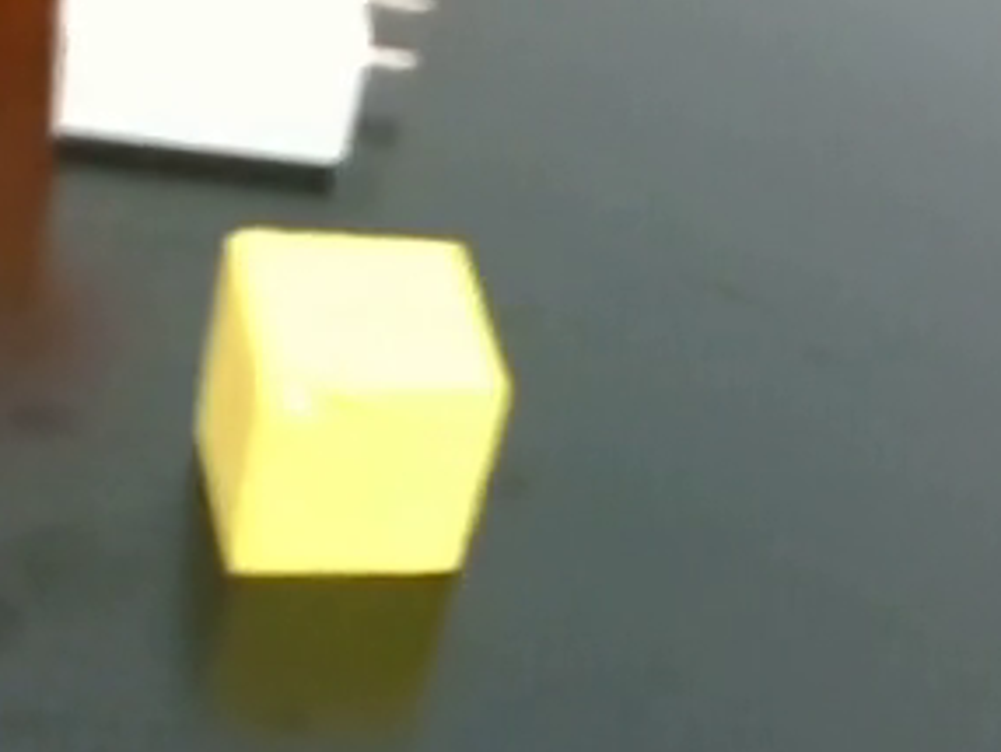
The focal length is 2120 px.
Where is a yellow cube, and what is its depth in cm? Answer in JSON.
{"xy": [348, 400], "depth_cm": 29.0}
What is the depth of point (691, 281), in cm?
39.1
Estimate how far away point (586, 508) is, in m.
0.336
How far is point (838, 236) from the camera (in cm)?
41.5
